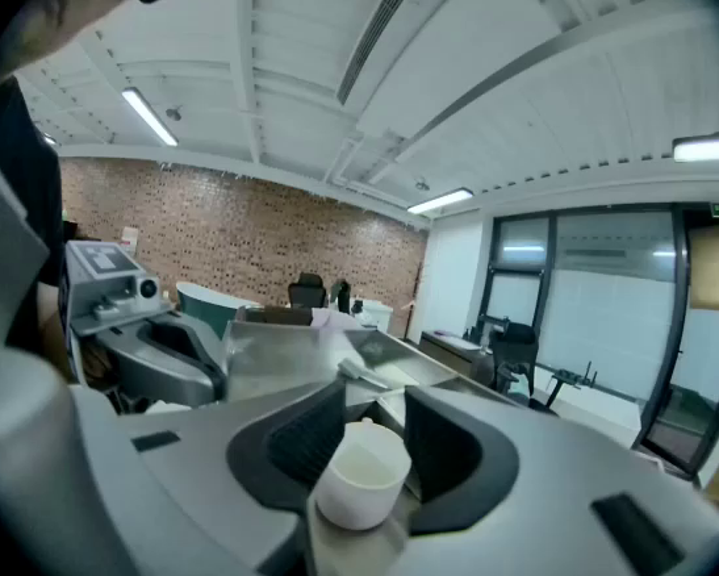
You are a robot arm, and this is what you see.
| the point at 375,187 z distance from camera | 3.0 meters |
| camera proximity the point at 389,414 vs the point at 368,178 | The point at 389,414 |
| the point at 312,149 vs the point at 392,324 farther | The point at 392,324 |
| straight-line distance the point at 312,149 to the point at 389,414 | 3.1 meters |
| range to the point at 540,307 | 1.9 meters |
